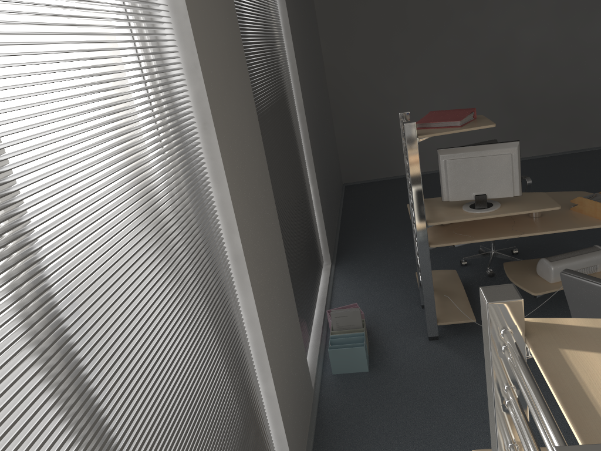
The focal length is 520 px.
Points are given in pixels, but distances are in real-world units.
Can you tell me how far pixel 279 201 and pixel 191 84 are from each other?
1.53 meters

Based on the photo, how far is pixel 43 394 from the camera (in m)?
0.99

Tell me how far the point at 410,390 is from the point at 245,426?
1477 millimetres

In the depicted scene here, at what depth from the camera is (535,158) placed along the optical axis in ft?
25.0

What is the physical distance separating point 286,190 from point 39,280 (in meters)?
2.74

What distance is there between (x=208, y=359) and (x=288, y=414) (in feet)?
3.14

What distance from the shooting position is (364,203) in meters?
7.07

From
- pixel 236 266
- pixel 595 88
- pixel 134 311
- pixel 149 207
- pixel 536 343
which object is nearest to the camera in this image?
pixel 536 343

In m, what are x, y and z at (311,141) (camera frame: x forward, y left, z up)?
(4.97, -0.11, 0.80)

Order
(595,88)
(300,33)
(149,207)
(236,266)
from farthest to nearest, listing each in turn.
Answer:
(595,88) → (300,33) → (236,266) → (149,207)

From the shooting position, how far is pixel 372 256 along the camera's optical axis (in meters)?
5.31

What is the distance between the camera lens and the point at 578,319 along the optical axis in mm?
1106

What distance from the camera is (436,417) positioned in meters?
2.99

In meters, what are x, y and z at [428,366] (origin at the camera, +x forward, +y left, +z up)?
(3.45, -0.85, -0.94)

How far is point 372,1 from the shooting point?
719cm

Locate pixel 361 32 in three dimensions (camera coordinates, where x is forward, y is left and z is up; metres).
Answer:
(7.34, -0.87, 2.73)

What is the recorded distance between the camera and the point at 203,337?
70.6 inches

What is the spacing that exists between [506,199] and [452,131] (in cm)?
74

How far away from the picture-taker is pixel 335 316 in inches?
147

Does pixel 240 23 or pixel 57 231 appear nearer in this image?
pixel 57 231

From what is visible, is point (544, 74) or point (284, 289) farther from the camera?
point (544, 74)

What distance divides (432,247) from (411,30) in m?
4.74

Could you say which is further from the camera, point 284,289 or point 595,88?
point 595,88
